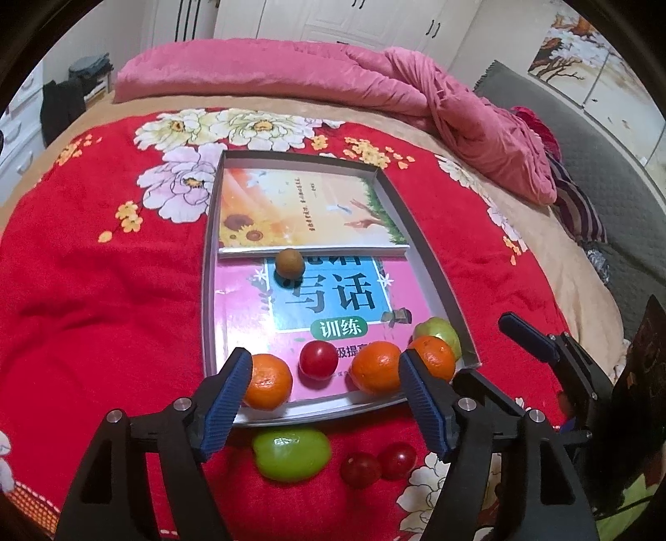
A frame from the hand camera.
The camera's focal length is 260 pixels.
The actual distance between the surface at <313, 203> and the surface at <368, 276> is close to 10.8cm.
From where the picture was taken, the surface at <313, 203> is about 28.6cm away.
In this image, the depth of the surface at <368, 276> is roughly 25.7cm.
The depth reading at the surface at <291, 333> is 20.1cm.
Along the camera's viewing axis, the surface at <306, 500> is 13.6cm out.
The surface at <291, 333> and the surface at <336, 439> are 9.1cm apart.
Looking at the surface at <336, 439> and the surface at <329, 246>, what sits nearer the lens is the surface at <336, 439>.
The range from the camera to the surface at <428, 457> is 17.5cm.
